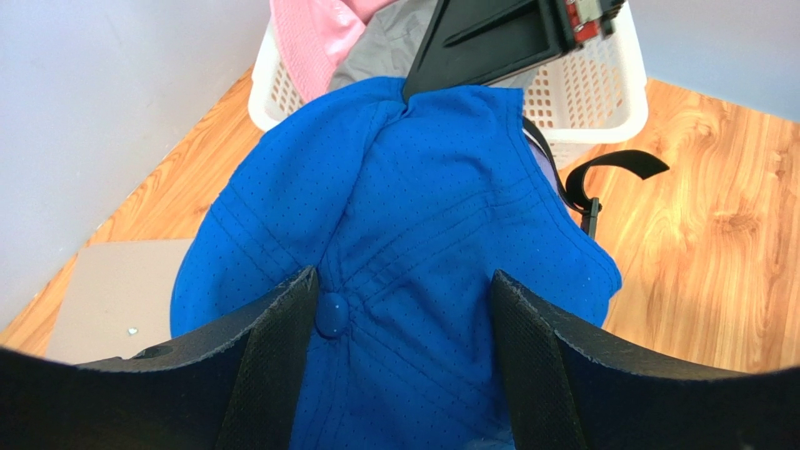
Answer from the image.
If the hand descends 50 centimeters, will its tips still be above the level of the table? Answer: no
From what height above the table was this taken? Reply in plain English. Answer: It's 37.4 centimeters up.
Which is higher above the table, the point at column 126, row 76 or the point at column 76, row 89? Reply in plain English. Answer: The point at column 76, row 89 is higher.
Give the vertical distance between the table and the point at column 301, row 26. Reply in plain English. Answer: Its height is 9.6 centimeters.
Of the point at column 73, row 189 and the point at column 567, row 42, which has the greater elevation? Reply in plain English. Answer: It's the point at column 567, row 42.
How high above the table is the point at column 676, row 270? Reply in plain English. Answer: It's 0.0 centimeters up.
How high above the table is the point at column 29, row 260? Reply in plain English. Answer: It's 3.0 centimeters up.
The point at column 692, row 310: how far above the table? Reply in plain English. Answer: It's 0.0 centimeters up.
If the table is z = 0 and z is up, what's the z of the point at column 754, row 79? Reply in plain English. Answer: Its height is 1.8 centimeters.
